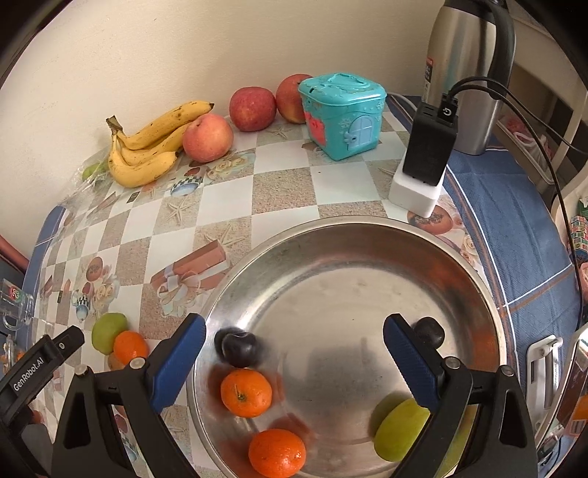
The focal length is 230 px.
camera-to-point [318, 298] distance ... 7.0 in
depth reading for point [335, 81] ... 7.3 in
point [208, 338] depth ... 5.9 in
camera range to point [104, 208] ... 11.9 in
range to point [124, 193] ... 12.0 in
